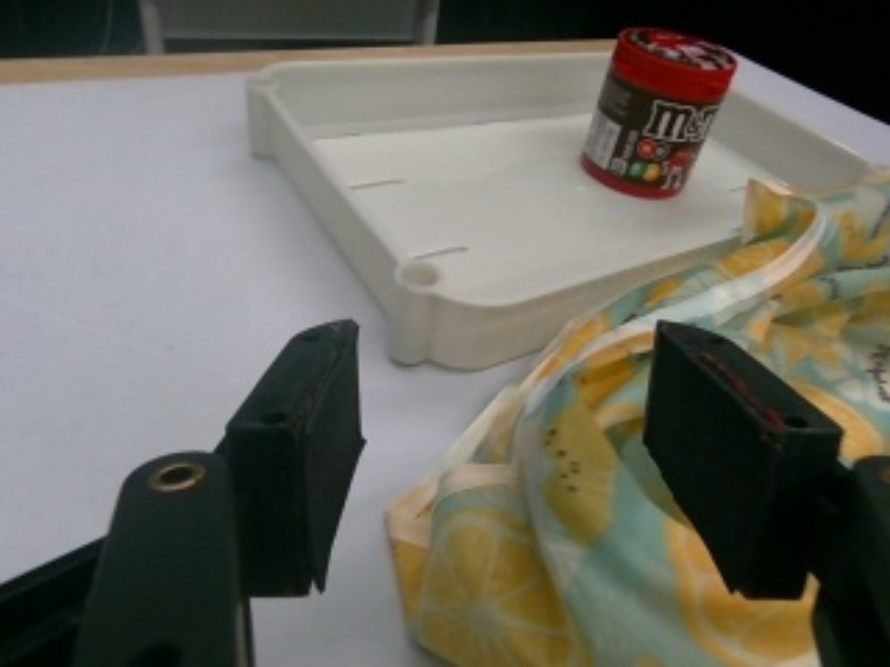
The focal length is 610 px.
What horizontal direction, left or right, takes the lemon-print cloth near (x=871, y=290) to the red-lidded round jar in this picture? left
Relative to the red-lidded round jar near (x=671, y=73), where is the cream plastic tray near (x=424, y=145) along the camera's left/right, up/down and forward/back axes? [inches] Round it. 5 inches left, 1 inch down, 2 inches forward
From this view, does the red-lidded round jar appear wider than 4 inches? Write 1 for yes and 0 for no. 0
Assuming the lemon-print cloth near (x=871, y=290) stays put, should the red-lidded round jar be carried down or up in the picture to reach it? down
